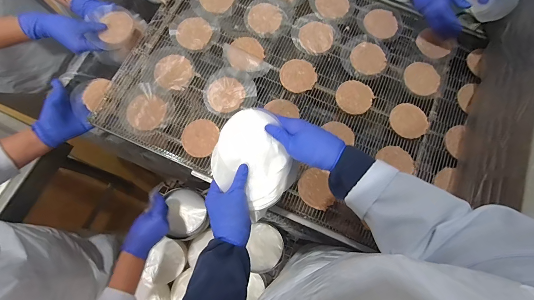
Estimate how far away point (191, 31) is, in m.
0.67
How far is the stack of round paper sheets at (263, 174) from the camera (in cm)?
46.9
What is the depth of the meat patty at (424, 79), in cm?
65.8
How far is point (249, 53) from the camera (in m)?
0.64
